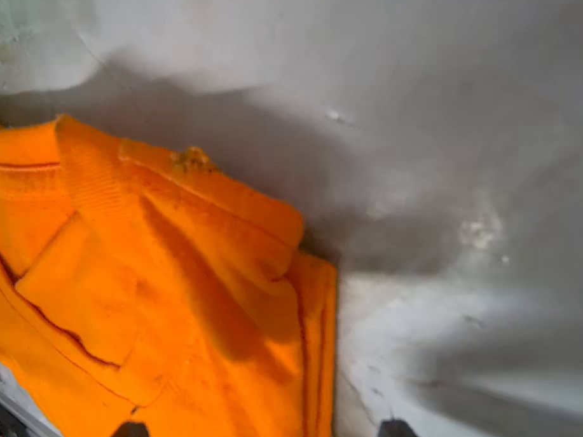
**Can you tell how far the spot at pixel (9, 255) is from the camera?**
About 7.0 inches.

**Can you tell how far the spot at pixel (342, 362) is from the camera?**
About 4.4 inches.

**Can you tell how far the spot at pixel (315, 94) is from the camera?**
About 3.2 inches.

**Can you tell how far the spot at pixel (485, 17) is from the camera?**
About 2.4 inches.

